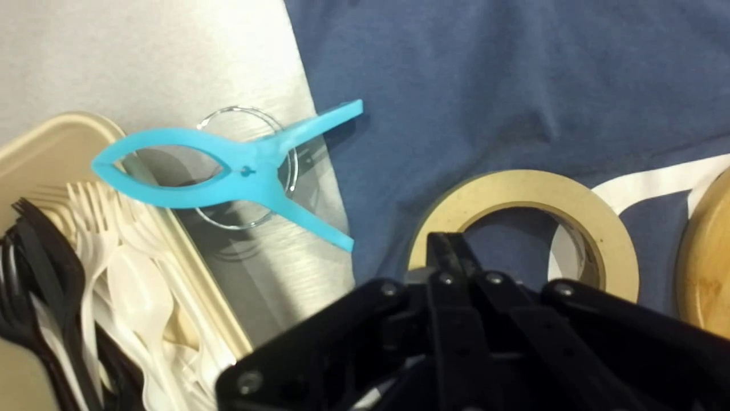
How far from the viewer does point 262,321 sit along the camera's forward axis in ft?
0.81

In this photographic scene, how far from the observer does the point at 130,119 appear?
23.9cm

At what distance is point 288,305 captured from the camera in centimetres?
24.4

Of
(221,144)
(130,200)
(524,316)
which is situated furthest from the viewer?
(130,200)

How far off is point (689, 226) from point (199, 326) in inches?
10.84

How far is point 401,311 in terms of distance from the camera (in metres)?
0.12

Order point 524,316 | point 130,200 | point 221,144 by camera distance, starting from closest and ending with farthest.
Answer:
point 524,316
point 221,144
point 130,200

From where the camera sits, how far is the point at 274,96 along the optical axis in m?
0.23

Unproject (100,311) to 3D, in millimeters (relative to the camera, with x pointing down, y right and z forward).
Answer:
(60, -150, 237)

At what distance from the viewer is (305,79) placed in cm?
23.2

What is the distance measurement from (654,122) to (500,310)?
0.591ft

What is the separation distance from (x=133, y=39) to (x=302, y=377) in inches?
8.96

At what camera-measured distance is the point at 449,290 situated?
0.394 feet

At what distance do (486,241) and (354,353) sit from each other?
14.7 cm

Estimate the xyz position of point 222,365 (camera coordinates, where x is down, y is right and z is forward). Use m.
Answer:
(0.085, -0.077, 0.226)

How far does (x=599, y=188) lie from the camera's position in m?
0.23

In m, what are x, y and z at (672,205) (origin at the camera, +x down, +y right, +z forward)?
(-0.001, 0.166, 0.227)

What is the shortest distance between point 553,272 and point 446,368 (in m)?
0.18

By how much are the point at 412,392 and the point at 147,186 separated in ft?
0.46

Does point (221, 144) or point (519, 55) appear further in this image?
point (519, 55)

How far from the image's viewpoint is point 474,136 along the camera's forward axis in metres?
0.23

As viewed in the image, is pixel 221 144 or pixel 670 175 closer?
pixel 221 144

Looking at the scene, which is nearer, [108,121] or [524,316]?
[524,316]
